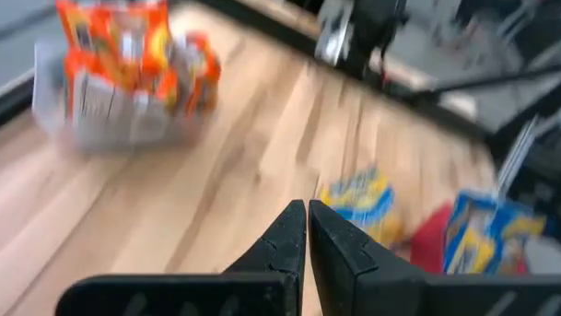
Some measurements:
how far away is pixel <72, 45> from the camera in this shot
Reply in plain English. The distance between the lens and pixel <72, 45> is 319 millimeters.
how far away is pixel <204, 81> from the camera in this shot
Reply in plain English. The distance between the lens and pixel <204, 81> is 324 millimeters.
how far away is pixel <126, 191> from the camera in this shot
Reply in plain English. The distance between the lens and pixel <126, 191> is 327 millimeters.
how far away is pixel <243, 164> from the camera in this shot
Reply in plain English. The distance between the lens and pixel <243, 164> is 406 millimeters.
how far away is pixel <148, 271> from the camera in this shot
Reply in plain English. The distance between the lens and pixel <148, 271> is 287 millimeters.
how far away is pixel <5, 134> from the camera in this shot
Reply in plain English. The distance between the lens and pixel <5, 134> is 316 millimeters.
